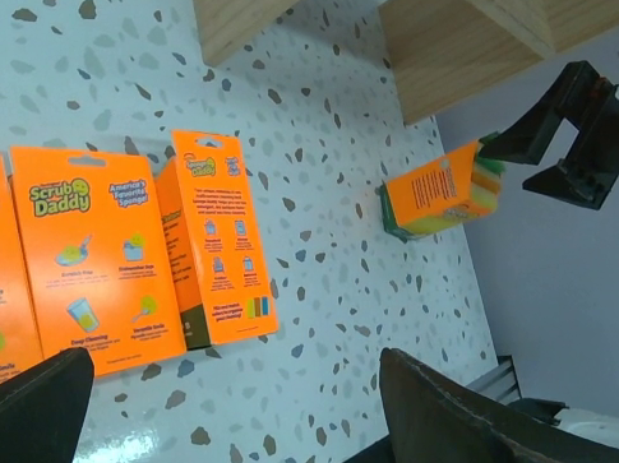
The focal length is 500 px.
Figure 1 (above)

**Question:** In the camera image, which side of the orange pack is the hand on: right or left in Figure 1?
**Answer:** Right

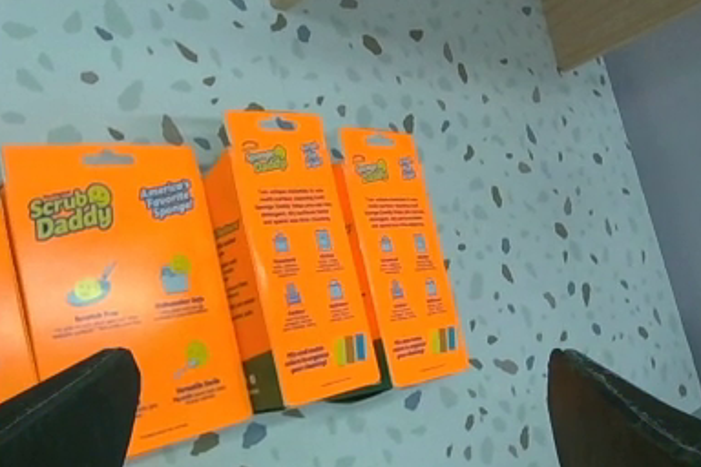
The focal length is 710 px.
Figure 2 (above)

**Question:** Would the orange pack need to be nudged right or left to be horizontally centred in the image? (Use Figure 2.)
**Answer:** Right

